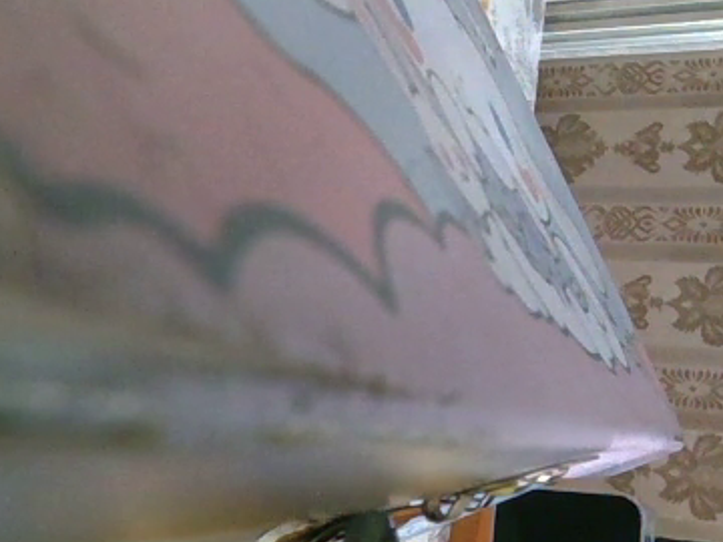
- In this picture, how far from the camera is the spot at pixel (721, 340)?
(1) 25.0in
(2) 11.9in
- (1) 25.0in
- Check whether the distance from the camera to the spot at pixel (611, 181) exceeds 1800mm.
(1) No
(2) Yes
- (1) No
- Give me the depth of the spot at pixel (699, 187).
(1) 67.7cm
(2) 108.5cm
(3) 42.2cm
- (1) 67.7cm
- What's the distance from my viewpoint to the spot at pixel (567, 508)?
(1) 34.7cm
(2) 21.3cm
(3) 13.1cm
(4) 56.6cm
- (2) 21.3cm
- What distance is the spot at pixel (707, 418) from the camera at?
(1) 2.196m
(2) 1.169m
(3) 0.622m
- (3) 0.622m
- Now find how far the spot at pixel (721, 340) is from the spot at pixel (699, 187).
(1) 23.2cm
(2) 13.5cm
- (2) 13.5cm
